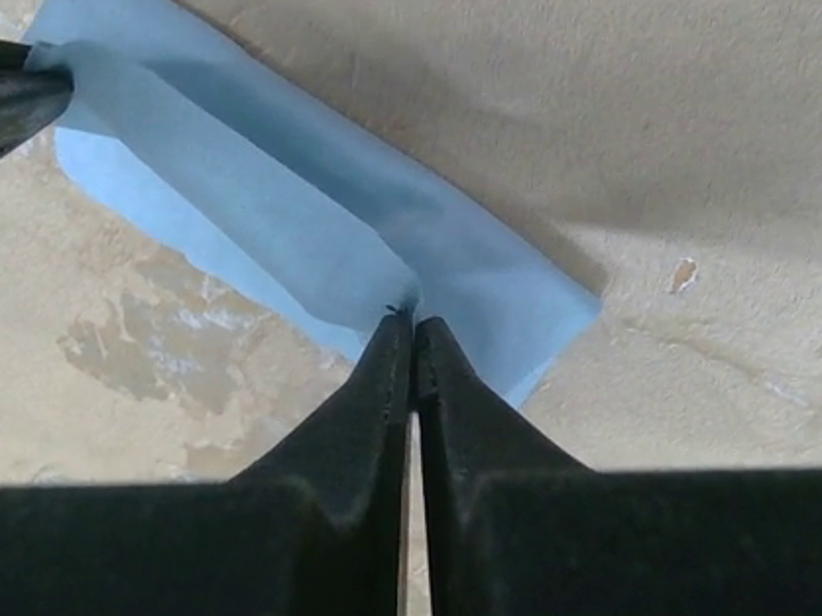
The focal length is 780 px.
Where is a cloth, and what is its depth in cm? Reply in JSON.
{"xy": [295, 195], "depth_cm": 15.3}
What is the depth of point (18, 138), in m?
0.149
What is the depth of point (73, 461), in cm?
26.6
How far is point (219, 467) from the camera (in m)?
0.244
